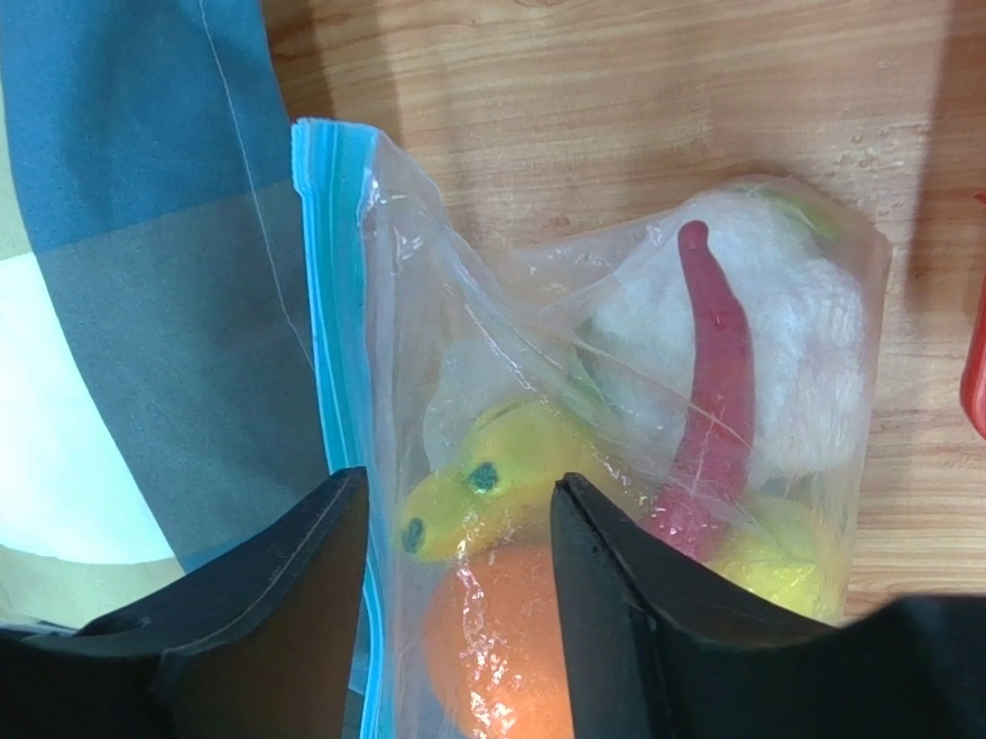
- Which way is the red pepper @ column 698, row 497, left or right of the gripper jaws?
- Right.
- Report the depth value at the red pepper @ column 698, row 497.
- 26.8 cm.
